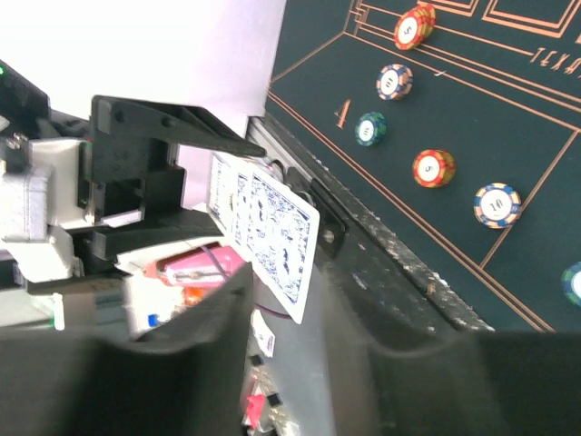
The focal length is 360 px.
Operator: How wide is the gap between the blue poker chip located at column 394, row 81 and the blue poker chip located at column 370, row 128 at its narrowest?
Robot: 2.7 cm
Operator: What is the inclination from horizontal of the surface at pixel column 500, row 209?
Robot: 2°
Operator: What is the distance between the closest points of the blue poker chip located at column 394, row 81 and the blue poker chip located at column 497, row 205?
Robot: 15.2 cm
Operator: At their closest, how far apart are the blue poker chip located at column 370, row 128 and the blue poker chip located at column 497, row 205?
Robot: 15.9 cm
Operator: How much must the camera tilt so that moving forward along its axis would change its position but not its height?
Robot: 29°
